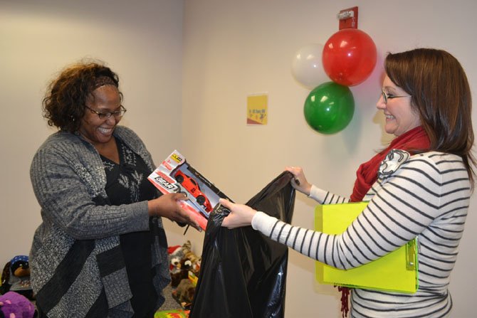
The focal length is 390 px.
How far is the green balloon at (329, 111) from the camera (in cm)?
198.7
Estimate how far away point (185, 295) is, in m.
3.068
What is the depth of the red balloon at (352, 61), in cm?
184.1
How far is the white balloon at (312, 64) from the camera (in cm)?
214.1
